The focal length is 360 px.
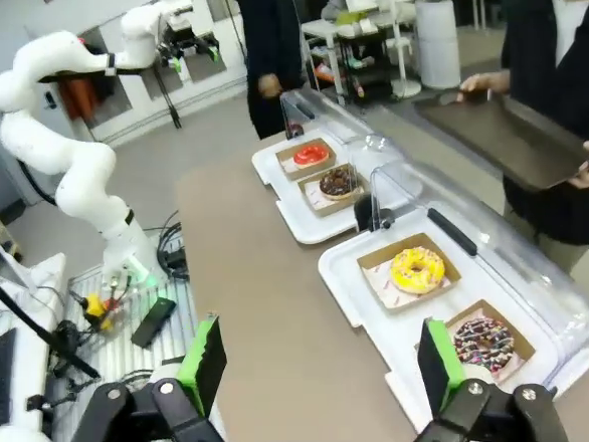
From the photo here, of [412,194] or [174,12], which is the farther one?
[174,12]

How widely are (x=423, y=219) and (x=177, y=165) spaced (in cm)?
285.7

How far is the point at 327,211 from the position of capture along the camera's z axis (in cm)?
79.2

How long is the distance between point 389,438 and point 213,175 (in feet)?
2.887

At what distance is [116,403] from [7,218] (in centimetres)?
489.8

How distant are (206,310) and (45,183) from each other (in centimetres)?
382.6

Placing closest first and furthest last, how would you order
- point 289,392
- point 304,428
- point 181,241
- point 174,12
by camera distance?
point 304,428 < point 289,392 < point 174,12 < point 181,241

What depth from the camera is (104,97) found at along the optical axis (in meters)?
3.687

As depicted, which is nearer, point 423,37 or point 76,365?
point 76,365

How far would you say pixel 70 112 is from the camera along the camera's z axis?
11.363 feet

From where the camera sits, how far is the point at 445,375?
0.346ft

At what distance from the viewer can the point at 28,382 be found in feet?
2.373

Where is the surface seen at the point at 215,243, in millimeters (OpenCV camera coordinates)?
(-186, 53, 842)

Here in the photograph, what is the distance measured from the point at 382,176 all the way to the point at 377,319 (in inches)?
9.31

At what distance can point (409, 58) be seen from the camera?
336.0 centimetres

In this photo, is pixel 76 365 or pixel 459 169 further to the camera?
pixel 459 169

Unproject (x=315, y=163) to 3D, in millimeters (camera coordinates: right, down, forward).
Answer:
(53, -149, 933)

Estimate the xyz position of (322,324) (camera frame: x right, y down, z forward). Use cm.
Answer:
(4.7, 17.8, 60.7)

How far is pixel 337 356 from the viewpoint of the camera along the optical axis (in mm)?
554

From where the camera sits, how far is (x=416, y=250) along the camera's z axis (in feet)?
2.052

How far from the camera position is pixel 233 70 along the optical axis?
4.091 metres

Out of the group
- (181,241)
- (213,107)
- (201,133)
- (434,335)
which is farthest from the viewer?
(213,107)

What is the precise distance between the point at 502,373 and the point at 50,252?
3.302 metres
